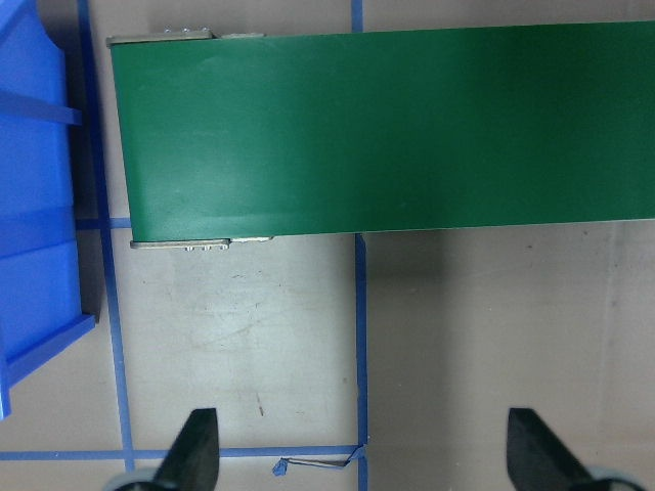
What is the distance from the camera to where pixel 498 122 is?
365 millimetres

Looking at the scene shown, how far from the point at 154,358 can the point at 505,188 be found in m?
0.362

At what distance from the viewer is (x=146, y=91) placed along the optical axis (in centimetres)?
36.1

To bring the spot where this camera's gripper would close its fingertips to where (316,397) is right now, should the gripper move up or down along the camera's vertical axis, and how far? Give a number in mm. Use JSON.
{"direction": "down", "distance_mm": 93}

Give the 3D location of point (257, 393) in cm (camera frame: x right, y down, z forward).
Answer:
(-7.3, 14.7, 47.7)

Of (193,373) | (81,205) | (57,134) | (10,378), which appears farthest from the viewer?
(193,373)

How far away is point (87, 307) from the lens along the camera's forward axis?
461mm

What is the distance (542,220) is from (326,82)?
0.658ft

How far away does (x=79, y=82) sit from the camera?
42.6cm

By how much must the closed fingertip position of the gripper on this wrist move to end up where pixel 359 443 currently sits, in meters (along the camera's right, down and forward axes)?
(0.018, 0.143, 0.325)

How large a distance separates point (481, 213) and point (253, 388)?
0.278m

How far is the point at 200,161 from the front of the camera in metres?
0.370

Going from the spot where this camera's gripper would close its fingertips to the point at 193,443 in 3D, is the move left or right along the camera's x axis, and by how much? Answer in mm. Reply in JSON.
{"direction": "left", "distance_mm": 47}

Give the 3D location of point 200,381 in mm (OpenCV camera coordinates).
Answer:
(-130, 134, 475)

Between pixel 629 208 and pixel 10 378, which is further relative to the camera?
pixel 629 208

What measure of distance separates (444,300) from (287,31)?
0.943 feet

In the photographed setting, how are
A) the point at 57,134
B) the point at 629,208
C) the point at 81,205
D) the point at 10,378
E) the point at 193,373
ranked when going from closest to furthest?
the point at 10,378
the point at 629,208
the point at 57,134
the point at 81,205
the point at 193,373

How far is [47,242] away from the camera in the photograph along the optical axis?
0.394m

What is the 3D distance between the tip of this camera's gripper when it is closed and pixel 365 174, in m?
0.241

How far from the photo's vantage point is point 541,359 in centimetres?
47.1

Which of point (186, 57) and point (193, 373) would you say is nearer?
point (186, 57)

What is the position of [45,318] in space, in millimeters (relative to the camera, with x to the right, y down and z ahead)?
(-236, 59, 393)

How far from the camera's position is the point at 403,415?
1.576 ft

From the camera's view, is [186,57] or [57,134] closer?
[186,57]

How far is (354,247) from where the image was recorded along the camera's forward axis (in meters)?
0.452

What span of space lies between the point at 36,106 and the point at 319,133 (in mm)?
216

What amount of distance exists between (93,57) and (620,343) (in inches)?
22.27
